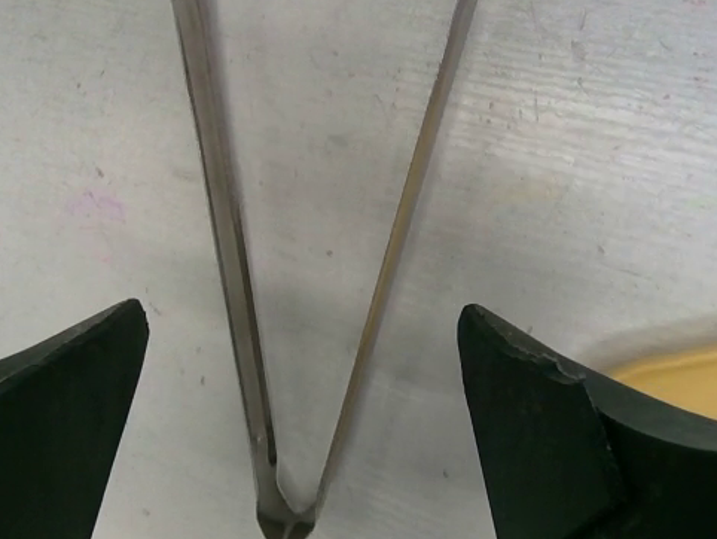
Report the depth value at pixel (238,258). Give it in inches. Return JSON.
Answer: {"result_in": 8.3}
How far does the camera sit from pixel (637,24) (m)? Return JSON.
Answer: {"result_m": 0.172}
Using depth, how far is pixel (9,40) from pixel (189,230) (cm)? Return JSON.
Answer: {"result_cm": 10.7}
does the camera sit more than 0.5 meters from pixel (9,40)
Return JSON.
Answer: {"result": false}
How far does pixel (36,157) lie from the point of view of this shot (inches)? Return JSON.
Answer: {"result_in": 8.8}
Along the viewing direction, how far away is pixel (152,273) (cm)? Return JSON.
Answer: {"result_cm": 22.0}
